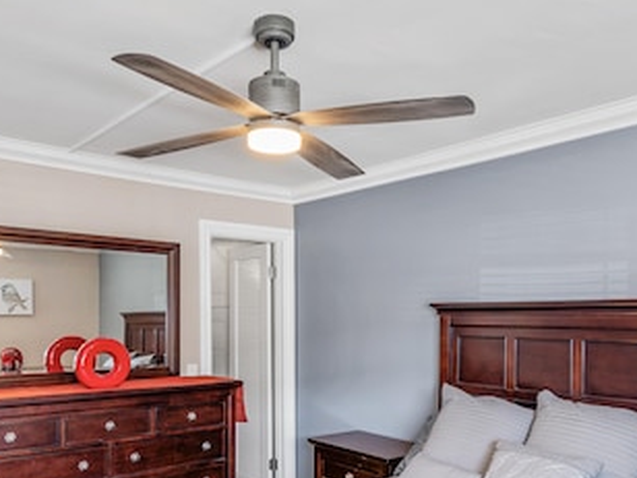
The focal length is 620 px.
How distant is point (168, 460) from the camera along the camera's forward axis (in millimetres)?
3397

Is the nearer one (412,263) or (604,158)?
(604,158)

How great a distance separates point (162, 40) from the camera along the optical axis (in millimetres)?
2301

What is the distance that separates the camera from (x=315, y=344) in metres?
4.60

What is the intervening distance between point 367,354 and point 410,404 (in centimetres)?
50

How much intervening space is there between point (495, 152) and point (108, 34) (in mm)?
2091

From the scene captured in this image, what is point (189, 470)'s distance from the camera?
11.4ft

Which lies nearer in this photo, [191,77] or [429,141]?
[191,77]

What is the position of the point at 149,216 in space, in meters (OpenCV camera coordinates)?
(-1.10, -0.13, 4.14)

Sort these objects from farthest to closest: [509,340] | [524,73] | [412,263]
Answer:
[412,263], [509,340], [524,73]

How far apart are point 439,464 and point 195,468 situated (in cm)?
160

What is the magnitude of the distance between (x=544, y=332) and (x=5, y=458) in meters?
2.72

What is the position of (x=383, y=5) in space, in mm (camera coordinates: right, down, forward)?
(210, -730, 2070)

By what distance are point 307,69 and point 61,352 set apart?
2248 mm

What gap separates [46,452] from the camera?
3.00 m

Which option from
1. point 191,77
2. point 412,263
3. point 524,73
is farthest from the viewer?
point 412,263

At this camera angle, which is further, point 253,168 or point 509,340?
point 253,168

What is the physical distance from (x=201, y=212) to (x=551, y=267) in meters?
2.38

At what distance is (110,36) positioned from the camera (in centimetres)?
231

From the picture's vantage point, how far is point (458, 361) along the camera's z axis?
3.48 meters

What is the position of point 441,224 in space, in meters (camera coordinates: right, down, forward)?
(0.75, -0.07, 3.78)

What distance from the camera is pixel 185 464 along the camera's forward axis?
11.3ft

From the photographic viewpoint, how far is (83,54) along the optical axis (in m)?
2.47
